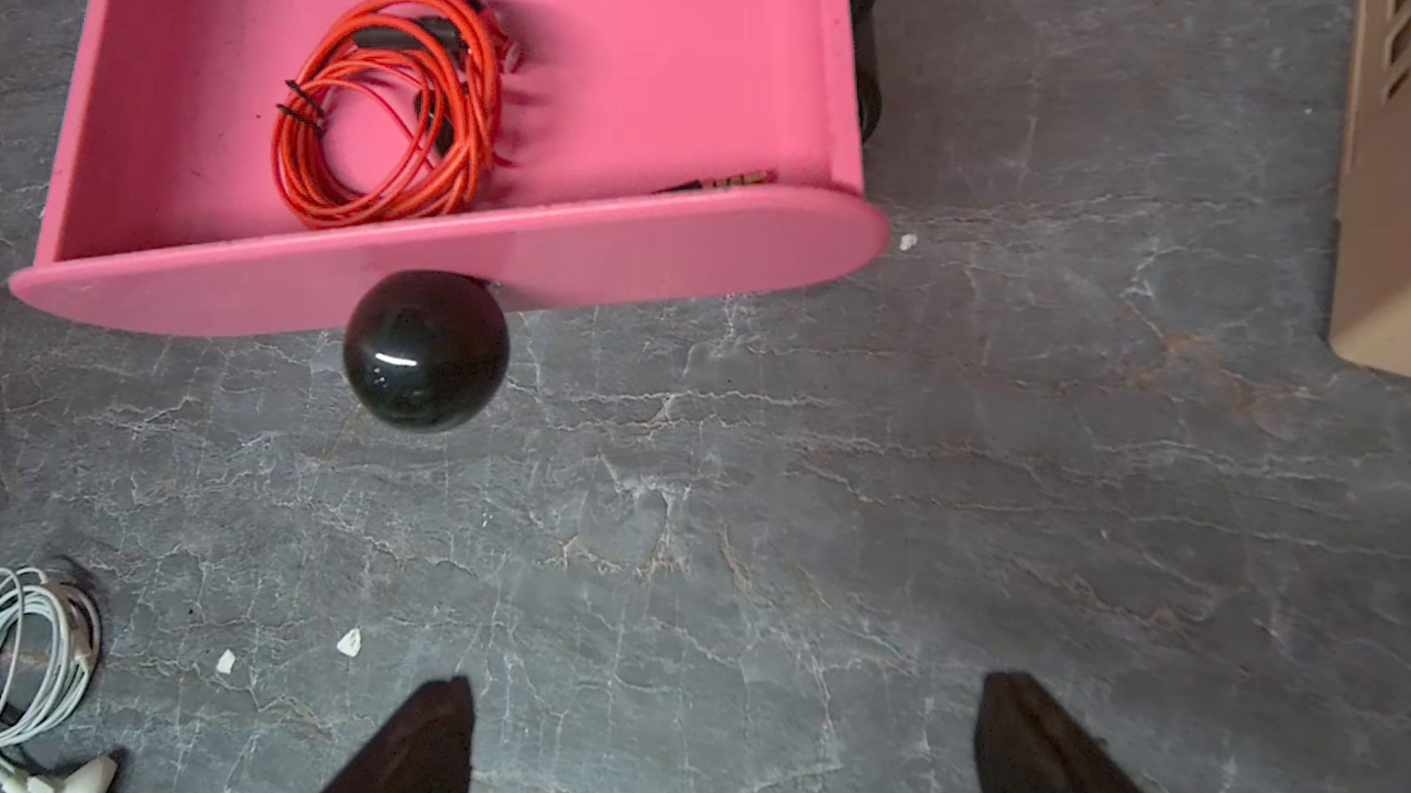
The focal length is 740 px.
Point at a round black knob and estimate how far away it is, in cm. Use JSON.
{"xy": [430, 326], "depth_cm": 13.6}
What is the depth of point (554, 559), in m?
0.258
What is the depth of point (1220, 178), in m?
0.267
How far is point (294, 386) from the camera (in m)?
0.308
